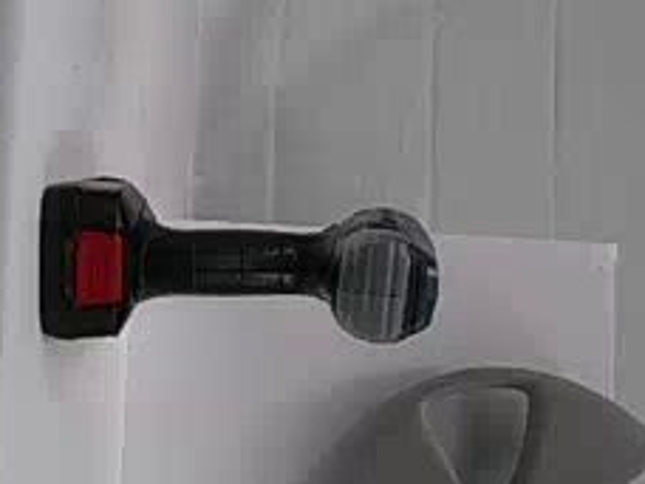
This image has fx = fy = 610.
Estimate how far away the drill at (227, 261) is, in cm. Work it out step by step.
Real span: about 15.1 cm
Endpoints: (41, 258), (437, 265)
Apparent span = sqrt((437 - 41)^2 + (265 - 258)^2) = 396 px
Depth = focal length * real span / apparent span = 610 * 15.1 / 396 = 23.3 cm
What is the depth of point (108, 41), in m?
0.357
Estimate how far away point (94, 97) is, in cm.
32.6
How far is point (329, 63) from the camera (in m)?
1.102
